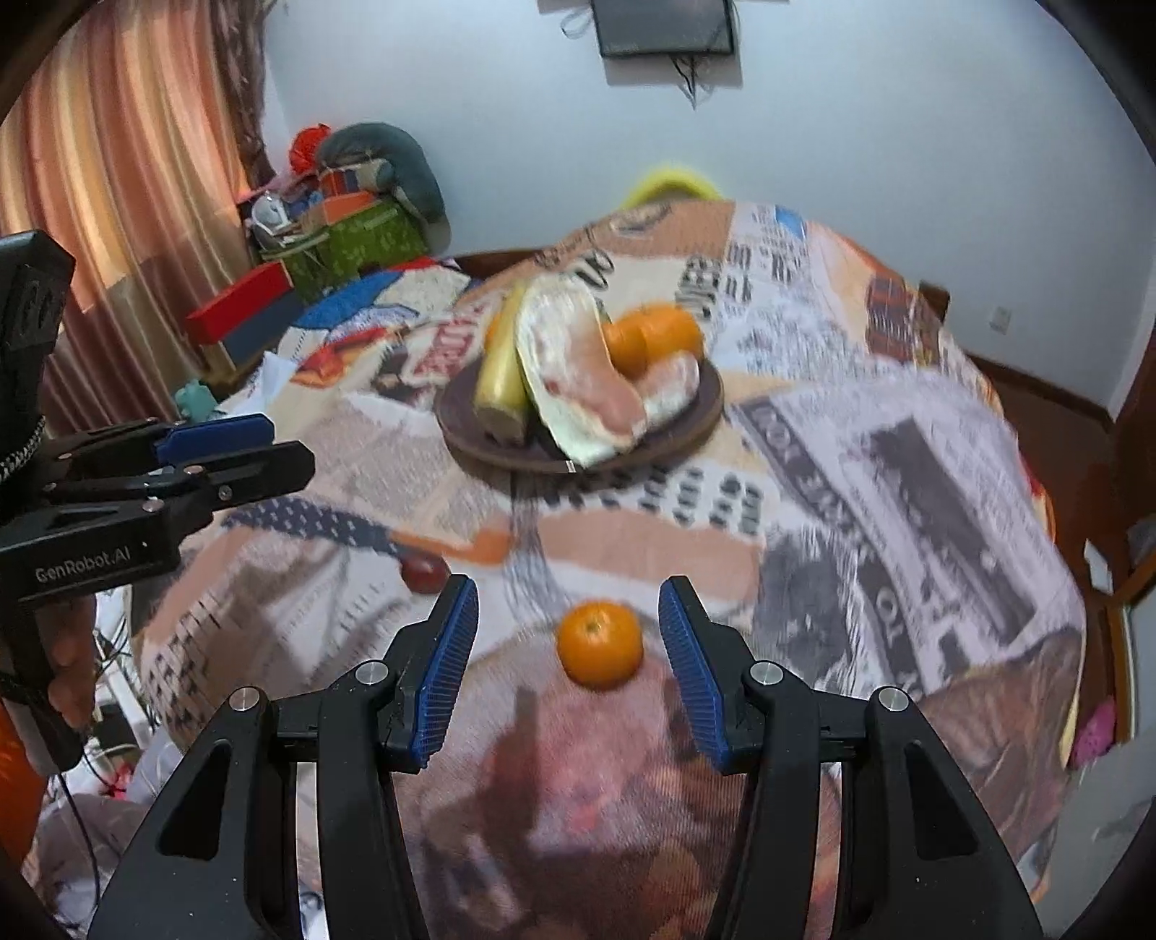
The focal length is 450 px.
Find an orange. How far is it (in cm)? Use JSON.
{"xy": [600, 634], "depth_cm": 15.9}
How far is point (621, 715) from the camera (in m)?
0.15
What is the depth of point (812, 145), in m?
0.90
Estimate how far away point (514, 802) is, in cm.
13.2
